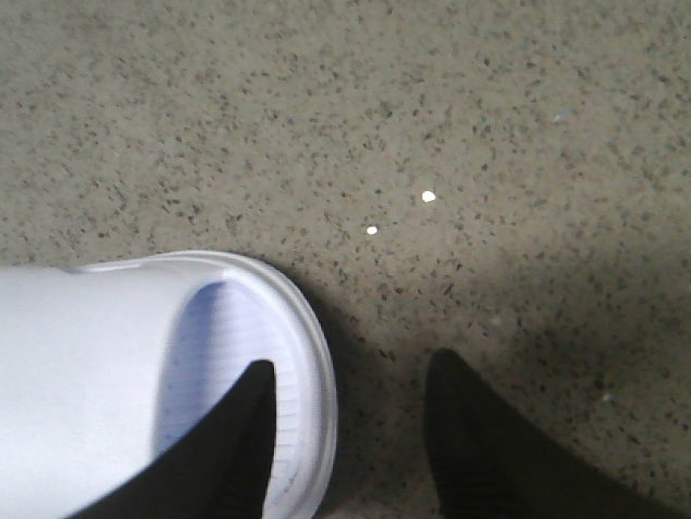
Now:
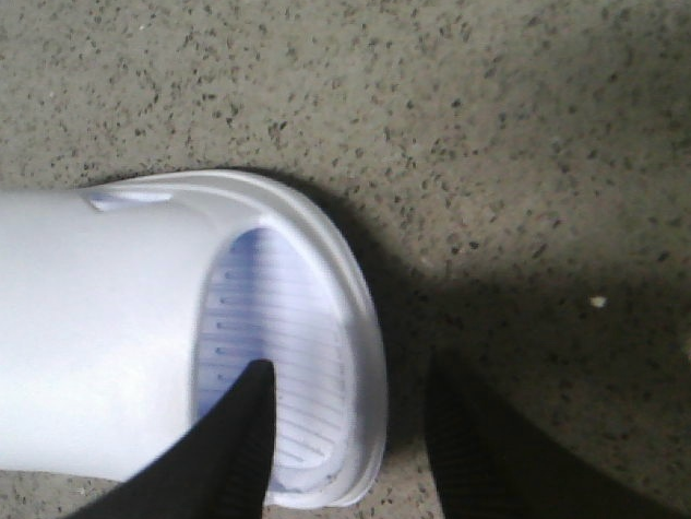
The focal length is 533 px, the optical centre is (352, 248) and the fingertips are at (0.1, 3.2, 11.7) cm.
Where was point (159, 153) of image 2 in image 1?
[121, 250]
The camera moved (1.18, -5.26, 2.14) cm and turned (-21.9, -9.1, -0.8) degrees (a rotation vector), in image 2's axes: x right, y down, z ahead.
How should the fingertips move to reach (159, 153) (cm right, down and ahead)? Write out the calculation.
In image 1: (121, 250)
Lens distortion: small
Corrected for the turn = (121, 250) rotated by (21.9, 9.1, 0.8) degrees = (205, 39)
Disparity in y = 39 - 153 = -114 px
Pixels from centre = 39 - 248 = -209 px
Depth = (focal length × move down - pixels from centre × move ahead) / disparity = (533 × (-5.26) - (-209) × 2.14) / (-114) = (-2803.58 - (-447.26)) / (-114) = -2356.32 / (-114) = 20.7 cm
Right of the camera = (x - centre x) × depth / focal length = (159 - 352) × 20.7 / 533 = -7.5 cm
Down from the camera = (y - centre y) × depth / focal length = (153 - 248) × 20.7 / 533 = -3.7 cm
From the fingertips = (right, down, depth) - fingertips = (-7.5, -3.7, 20.7) - (0.1, 3.2, 11.7) = (-7.6, -6.9, 9.0) cm
If I closed now, would that point be between the fingertips? no
